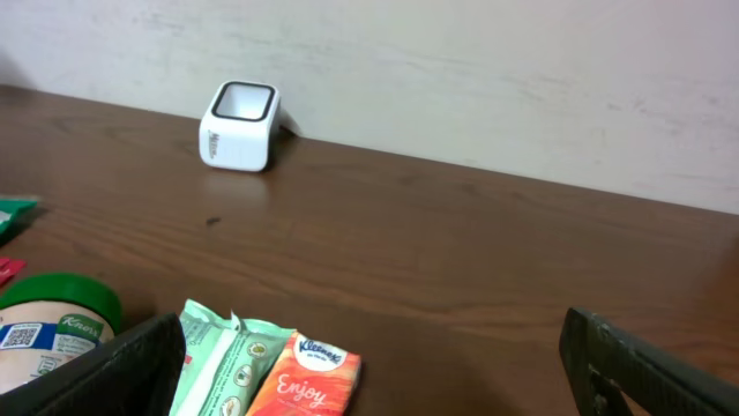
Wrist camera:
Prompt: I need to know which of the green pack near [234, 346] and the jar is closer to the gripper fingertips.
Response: The green pack

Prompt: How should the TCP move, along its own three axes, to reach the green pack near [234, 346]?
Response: Left: 0.085 m / down: 0.110 m / forward: 0.109 m

